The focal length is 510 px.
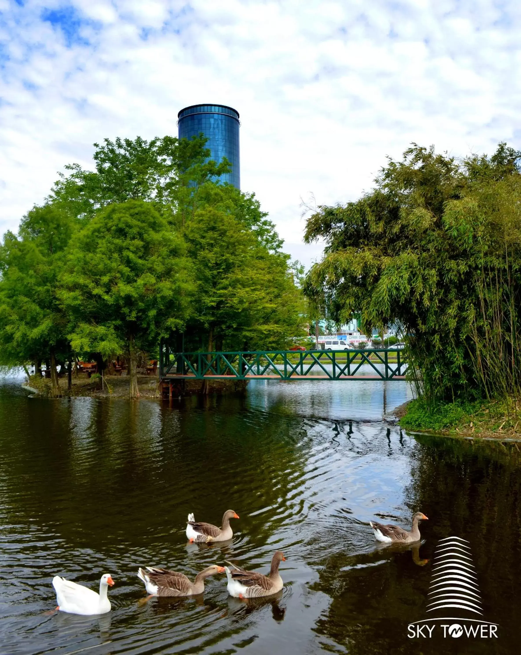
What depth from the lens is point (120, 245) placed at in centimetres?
2808

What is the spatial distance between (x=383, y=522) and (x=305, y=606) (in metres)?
3.30

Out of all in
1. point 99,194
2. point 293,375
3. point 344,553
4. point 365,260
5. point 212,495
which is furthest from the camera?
point 99,194

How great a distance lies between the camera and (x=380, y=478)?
12.1 meters

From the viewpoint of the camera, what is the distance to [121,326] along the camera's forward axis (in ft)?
97.7

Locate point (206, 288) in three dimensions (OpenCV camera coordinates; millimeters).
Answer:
(-3300, -2374, 30812)

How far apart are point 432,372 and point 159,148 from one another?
29.2 m

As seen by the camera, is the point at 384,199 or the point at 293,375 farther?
the point at 293,375

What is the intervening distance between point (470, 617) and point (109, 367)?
37.4 meters

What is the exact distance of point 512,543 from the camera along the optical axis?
8.04 metres

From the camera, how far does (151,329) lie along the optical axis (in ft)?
94.4

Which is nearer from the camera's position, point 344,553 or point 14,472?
point 344,553

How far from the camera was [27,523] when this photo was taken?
9.26m

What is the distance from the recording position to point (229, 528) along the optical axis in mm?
8477

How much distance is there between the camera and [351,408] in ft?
80.5

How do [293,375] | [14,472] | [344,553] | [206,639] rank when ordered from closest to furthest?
[206,639]
[344,553]
[14,472]
[293,375]

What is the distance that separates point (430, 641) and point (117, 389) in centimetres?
2876

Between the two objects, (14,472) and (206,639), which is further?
(14,472)

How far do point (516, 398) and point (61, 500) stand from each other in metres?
13.4

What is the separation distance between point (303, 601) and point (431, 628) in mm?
1542

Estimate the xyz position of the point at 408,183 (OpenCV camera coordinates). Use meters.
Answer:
(4.97, -4.83, 16.92)

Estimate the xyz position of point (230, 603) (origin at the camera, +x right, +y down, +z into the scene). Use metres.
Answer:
(-0.39, 3.50, 6.41)

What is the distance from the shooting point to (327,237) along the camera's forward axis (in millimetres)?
19078
